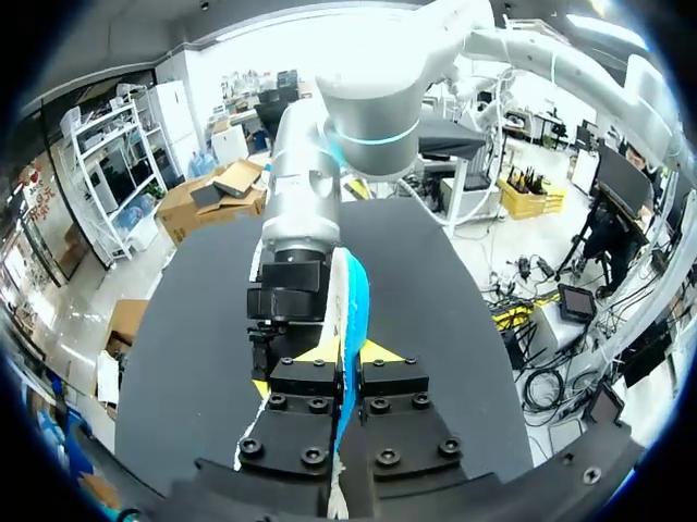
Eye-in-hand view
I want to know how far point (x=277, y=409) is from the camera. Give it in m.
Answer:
0.062 metres
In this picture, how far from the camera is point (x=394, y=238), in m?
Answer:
0.454 metres
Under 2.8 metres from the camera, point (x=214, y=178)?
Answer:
yes
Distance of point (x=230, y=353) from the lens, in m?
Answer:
0.295 metres
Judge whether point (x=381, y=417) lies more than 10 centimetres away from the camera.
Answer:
no
